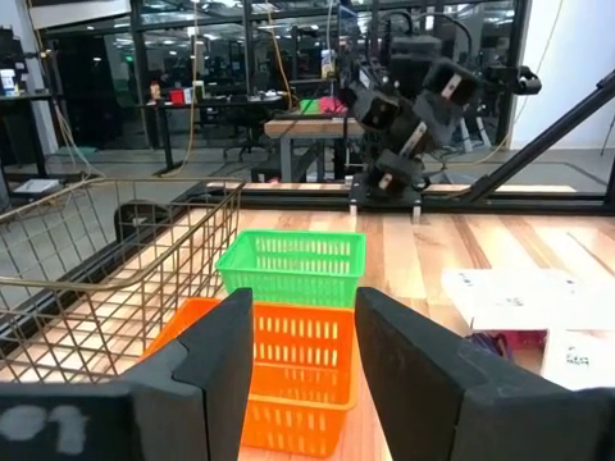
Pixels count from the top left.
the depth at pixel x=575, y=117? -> Roughly 26.2 inches
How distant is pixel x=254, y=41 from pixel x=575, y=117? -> Roughly 153.6 inches
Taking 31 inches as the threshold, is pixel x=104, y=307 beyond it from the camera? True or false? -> False
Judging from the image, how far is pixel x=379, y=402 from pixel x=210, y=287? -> Roughly 16.8 inches
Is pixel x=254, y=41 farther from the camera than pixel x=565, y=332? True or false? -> True
